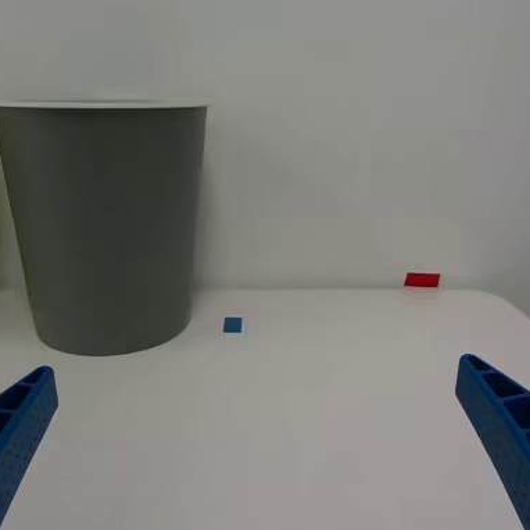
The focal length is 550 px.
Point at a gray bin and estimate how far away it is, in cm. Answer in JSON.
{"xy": [100, 225], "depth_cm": 46.7}
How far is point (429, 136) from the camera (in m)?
0.650
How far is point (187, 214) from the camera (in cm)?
52.3
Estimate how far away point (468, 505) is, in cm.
33.3
